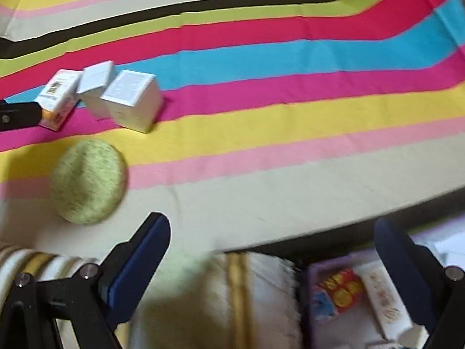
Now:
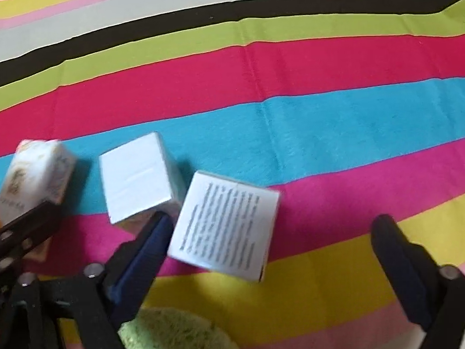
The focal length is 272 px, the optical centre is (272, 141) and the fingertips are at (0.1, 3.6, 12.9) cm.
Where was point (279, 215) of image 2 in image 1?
[166, 102]
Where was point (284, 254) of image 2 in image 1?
[162, 120]
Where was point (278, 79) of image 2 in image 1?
[190, 43]
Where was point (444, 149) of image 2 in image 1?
[289, 78]
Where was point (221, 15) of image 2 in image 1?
[170, 11]
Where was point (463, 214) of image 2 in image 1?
[293, 115]
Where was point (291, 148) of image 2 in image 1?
[184, 73]
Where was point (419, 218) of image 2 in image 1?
[249, 111]
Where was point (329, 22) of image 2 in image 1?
[240, 12]
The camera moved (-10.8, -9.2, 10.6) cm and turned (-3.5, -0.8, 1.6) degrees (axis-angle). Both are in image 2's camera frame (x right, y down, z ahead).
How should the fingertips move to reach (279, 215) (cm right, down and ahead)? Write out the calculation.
Same point in image 1: (166, 102)
Lens distortion: small
Without the rotation = (166, 102) rotated by (3.5, 0.8, -1.6) degrees = (168, 88)
Parallax in y = 88 - 215 = -127 px
Pixels from centre = 88 - 141 = -53 px
Depth = (focal length * move down - pixels from centre * move ahead) / parallax = (272 * (-9.2) - (-53) * 10.6) / (-127) = (-2502.4 - (-561.8)) / (-127) = -1940.6 / (-127) = 15.3 cm
Right of the camera = (x - centre x) * depth / focal length = (279 - 272) * 15.3 / 272 = 0.4 cm
Down from the camera = (y - centre y) * depth / focal length = (215 - 141) * 15.3 / 272 = 4.2 cm
Offset = (right, down, depth) - fingertips = (0.4, 4.2, 15.3) - (0.1, 3.6, 12.9) = (0.3, 0.6, 2.4) cm
Between the fingers? no
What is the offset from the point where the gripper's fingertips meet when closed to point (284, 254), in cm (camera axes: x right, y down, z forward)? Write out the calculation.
Same point in image 1: (162, 120)
Lens distortion: small
Without the rotation = (162, 120) rotated by (3.5, 0.8, -1.6) degrees = (165, 106)
Parallax in y = 106 - 254 = -148 px
Pixels from centre = 106 - 141 = -35 px
Depth = (focal length * move down - pixels from centre * move ahead) / parallax = (272 * (-9.2) - (-35) * 10.6) / (-148) = (-2502.4 - (-371)) / (-148) = -2131.4 / (-148) = 14.4 cm
Right of the camera ≈ 0.7 cm
Down from the camera ≈ 6.4 cm
Offset = (right, down, depth) - fingertips = (0.7, 6.4, 14.4) - (0.1, 3.6, 12.9) = (0.6, 2.8, 1.5) cm
Between the fingers? no
